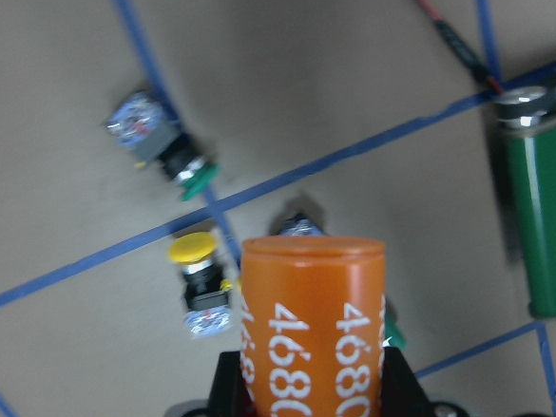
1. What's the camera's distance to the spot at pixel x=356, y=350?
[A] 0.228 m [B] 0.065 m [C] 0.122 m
C
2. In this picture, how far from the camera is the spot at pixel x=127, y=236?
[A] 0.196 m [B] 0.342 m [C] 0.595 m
B
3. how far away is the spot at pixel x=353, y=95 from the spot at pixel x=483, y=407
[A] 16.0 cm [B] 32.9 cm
B
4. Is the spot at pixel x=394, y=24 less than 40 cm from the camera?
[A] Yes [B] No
A
